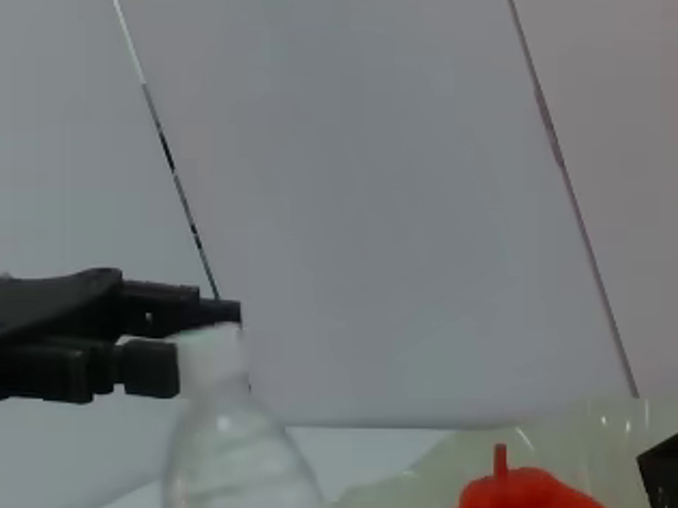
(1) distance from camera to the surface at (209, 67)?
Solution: Around 1.003 metres.
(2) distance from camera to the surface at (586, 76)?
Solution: Around 0.748 metres.
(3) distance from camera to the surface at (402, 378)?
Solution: Around 0.952 metres.
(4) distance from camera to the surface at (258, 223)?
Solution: Around 1.021 metres.
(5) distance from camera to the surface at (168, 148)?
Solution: Around 1.077 metres.
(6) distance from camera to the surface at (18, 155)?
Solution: Around 0.999 metres.
